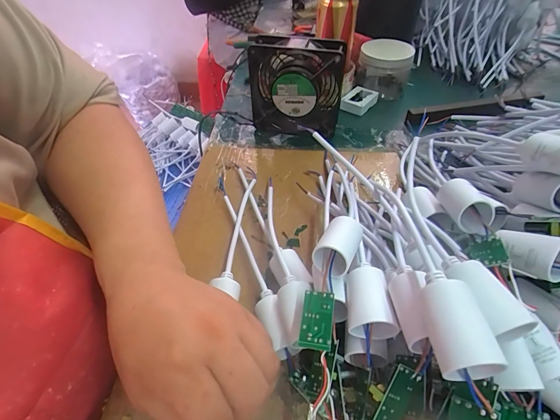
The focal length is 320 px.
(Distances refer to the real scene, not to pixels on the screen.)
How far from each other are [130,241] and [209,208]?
0.444ft

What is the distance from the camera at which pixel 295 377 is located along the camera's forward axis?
0.802 ft

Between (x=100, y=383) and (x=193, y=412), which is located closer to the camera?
(x=193, y=412)

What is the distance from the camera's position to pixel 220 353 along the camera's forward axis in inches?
7.40

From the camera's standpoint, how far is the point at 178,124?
2.860ft

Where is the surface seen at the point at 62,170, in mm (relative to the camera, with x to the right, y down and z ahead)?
(-185, -34, 276)

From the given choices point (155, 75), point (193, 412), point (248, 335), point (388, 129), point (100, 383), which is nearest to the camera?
point (193, 412)

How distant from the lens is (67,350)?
216mm

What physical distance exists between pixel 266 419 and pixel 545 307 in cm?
20.4

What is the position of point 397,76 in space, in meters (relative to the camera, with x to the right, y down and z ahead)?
(0.199, -0.226, 0.553)

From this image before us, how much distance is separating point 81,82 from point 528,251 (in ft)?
1.244

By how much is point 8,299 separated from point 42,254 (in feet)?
0.122

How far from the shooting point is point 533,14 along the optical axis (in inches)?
21.06

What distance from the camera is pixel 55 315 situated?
21.9 centimetres

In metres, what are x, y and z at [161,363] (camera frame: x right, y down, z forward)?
(-0.065, 0.083, 0.176)

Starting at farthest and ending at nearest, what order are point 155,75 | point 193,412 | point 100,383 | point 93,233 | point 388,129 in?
point 155,75
point 388,129
point 93,233
point 100,383
point 193,412

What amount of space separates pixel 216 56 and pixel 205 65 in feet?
0.355

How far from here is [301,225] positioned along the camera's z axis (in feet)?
1.159

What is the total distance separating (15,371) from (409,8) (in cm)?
84.1

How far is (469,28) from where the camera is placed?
55.0 centimetres

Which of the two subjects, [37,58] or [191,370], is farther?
[37,58]

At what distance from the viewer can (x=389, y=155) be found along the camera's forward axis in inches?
17.12

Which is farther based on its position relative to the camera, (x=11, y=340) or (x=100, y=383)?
(x=100, y=383)
